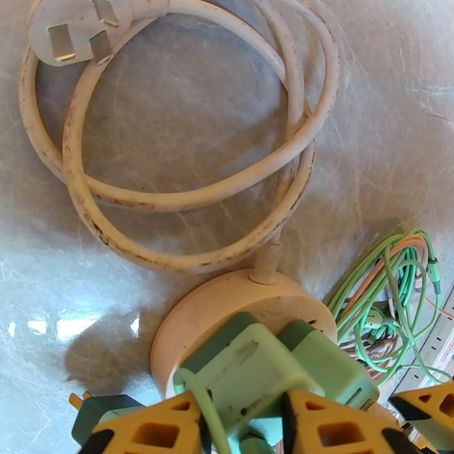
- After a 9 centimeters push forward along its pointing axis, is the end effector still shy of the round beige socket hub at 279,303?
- no
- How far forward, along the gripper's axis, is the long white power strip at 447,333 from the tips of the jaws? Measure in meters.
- 0.165 meters
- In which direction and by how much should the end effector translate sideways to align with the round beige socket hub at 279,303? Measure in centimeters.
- right 1.3 centimeters
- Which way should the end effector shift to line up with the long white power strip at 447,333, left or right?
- right
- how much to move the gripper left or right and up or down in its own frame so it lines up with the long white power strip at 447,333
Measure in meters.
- right 0.252 meters and down 0.161 meters
